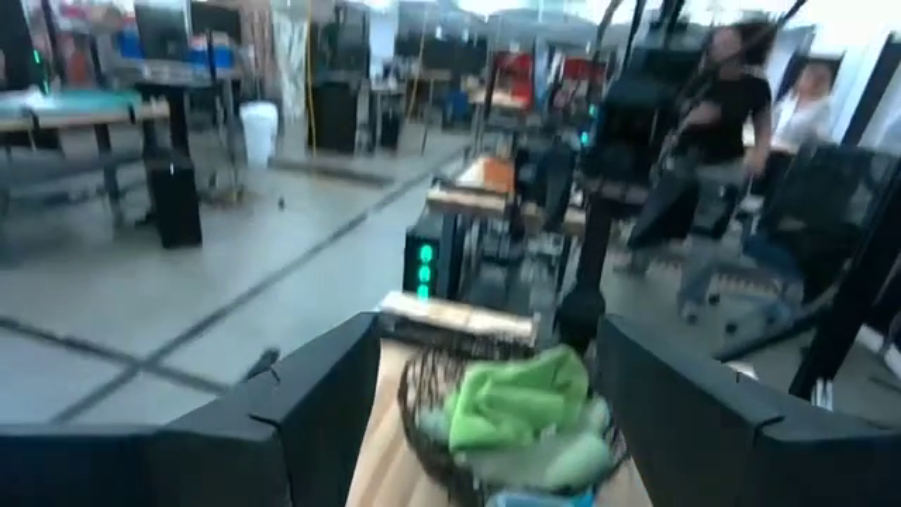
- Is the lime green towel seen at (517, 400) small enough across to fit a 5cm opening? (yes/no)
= No
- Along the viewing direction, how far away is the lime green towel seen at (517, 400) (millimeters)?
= 563
